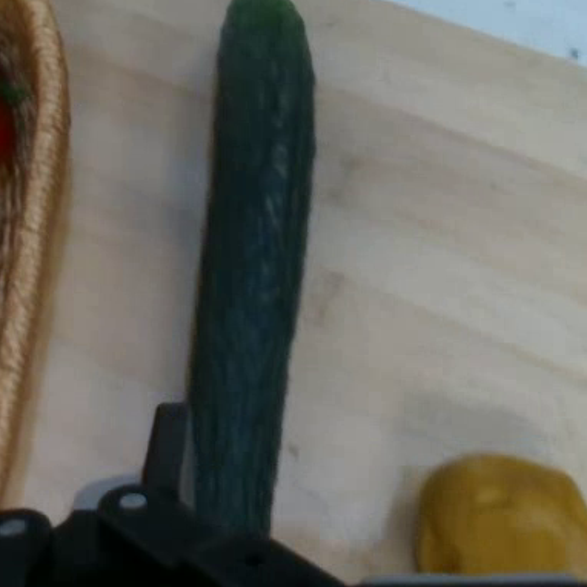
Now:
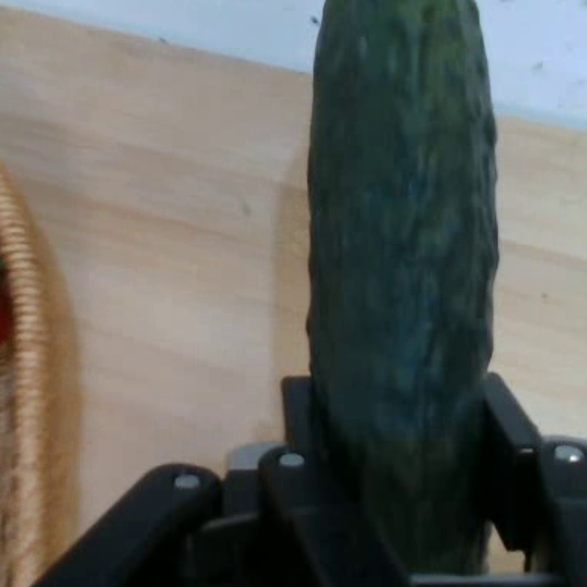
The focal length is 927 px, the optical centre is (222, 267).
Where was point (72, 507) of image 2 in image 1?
[47, 320]
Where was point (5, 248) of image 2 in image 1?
[36, 44]
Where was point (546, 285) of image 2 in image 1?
[495, 176]
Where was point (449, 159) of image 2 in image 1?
moved
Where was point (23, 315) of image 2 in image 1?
[46, 101]
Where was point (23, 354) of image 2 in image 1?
[42, 133]
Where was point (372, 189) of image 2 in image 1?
moved
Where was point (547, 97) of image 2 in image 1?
[515, 29]
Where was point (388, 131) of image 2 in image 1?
moved
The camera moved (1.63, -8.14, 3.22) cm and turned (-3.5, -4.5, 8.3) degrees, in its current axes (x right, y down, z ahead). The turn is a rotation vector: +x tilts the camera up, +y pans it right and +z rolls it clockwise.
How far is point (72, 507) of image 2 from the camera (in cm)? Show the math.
In image 1: (47, 320)
Lens distortion: small
Corrected for the turn = (47, 320) rotated by (3.5, 4.5, -8.3) degrees = (127, 282)
Shift in y = 282 - 507 = -225 px
Pixels from centre = 282 - 267 = 15 px
Depth = (focal length · move down - pixels from centre · move ahead) / shift = (927 · (-8.14) - 15 · 3.22) / (-225) = (-7545.78 - 48.3) / (-225) = -7594.08 / (-225) = 33.8 cm
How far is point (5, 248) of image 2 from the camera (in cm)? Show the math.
In image 1: (36, 44)
Lens distortion: small
Corrected for the turn = (36, 44) rotated by (3.5, 4.5, -8.3) degrees = (74, 11)
Shift in y = 11 - 248 = -237 px
Pixels from centre = 11 - 267 = -256 px
Depth = (focal length · move down - pixels from centre · move ahead) / shift = (927 · (-8.14) - (-256) · 3.22) / (-237) = (-7545.78 - (-824.32)) / (-237) = -6721.46 / (-237) = 28.4 cm
